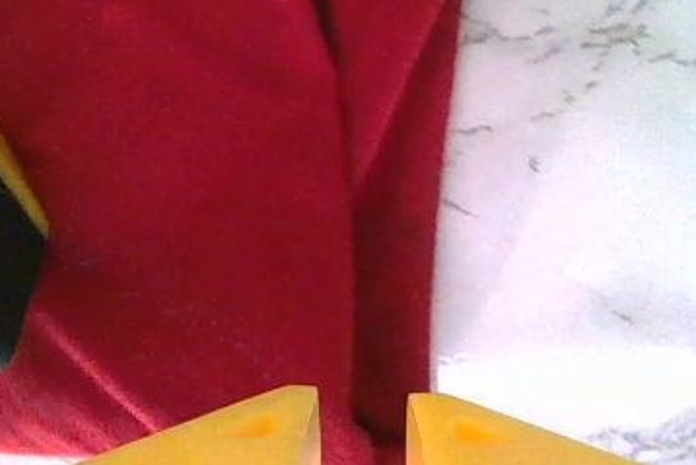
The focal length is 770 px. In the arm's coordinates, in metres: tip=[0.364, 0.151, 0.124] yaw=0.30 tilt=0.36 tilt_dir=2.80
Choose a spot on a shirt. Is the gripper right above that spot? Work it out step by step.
Shirt: pixel (125, 47)
Going straight down, the gripper lands at: (490, 185)
Gap right in the picture ~ -0.089 m
Gap up in the picture ~ 0.035 m
Picture right, in the arm's axes = (cos(yaw), sin(yaw)) = (cos(0.30), sin(0.30)) = (0.955, 0.296)
Picture up, in the arm's axes = (-sin(yaw), cos(yaw)) = (-0.296, 0.955)
Move = gap right * picture right + gap up * picture up = -0.089 * (0.955, 0.296) + 0.035 * (-0.296, 0.955) = (-0.095, 0.007) m
Goal = tip + move = (0.364, 0.151) + (-0.095, 0.007) = (0.269, 0.158) m
Distance to move = sqrt((-0.095)**2 + 0.007**2) = 0.095 m
Lined up (within 0.02 m)? 0.095 >= 0.02, so no
